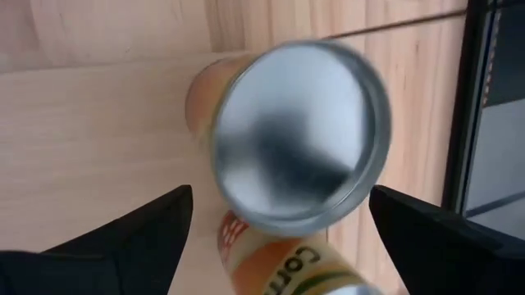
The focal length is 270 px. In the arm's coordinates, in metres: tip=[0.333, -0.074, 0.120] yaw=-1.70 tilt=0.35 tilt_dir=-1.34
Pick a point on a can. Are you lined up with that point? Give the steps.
Can: pixel (289, 106)
Going straight down, the gripper lands at: (286, 194)
Error right in the image: about -0.005 m
Error up in the image: about 0.037 m
Image right, in the arm's axes = (cos(yaw), sin(yaw)) = (cos(-1.70), sin(-1.70)) = (-0.129, -0.992)
Image up, in the arm's axes = (-sin(yaw), cos(yaw)) = (0.992, -0.129)
Move = error right * image right + error up * image up = -0.005 * (-0.129, -0.992) + 0.037 * (0.992, -0.129) = (0.037, 0.000) m
New position = tip + move = (0.333, -0.074) + (0.037, 0.000) = (0.370, -0.074) m
Length of the move = sqrt(0.037^2 + 0.000^2) = 0.037 m
Lined up (within 0.02 m)? 0.037 >= 0.02, so no
